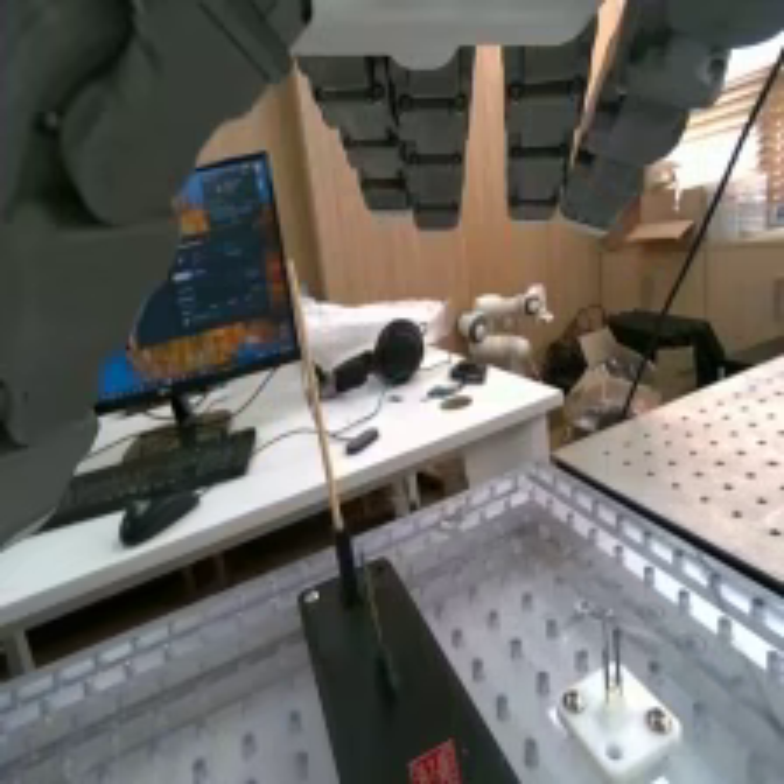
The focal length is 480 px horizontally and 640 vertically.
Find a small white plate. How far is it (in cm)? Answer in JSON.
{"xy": [621, 726], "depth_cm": 21.1}
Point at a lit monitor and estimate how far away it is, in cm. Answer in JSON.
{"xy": [201, 281], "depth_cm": 95.5}
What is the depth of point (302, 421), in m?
0.95
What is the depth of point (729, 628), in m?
0.26
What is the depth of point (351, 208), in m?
2.50
